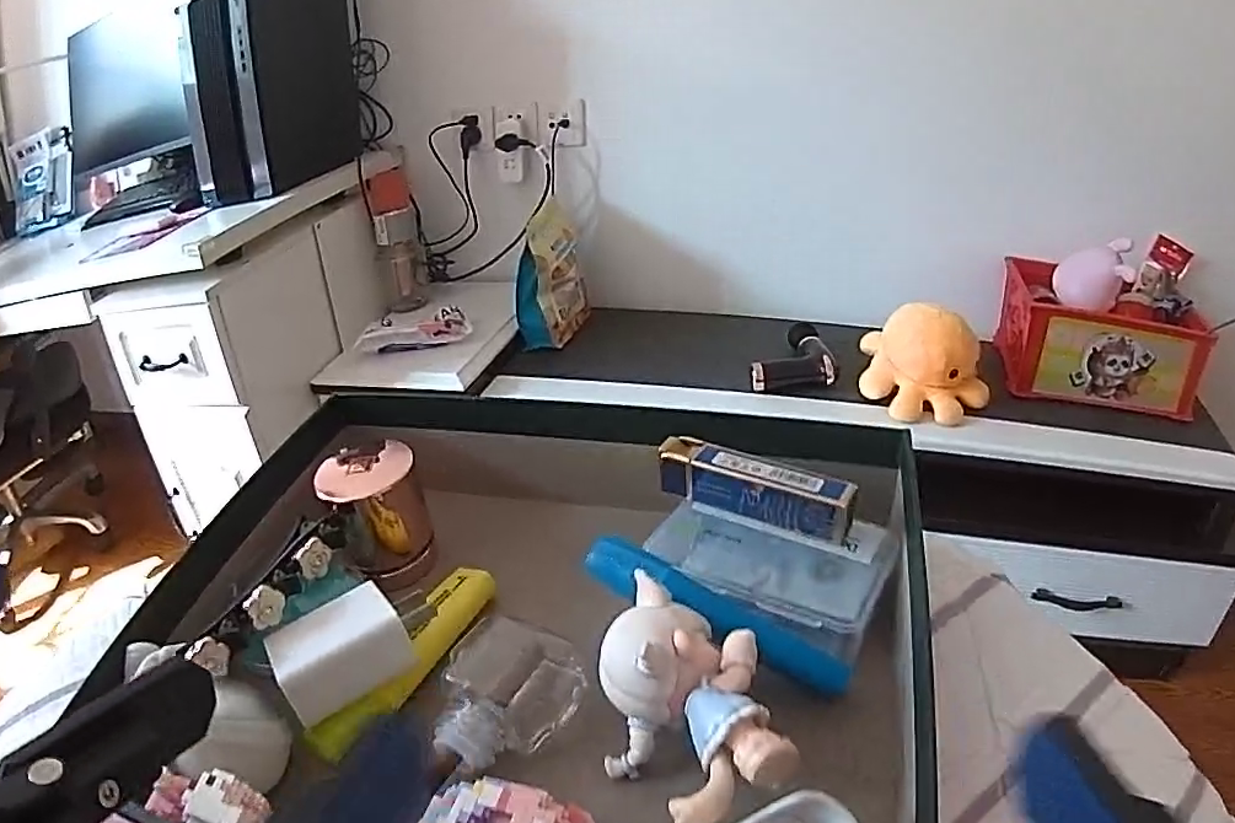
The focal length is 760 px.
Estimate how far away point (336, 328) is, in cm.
115.6
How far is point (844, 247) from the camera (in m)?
1.244
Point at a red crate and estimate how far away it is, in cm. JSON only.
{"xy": [1089, 358], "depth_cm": 106.0}
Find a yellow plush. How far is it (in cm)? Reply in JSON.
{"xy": [925, 351], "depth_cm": 102.6}
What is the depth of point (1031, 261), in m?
1.191
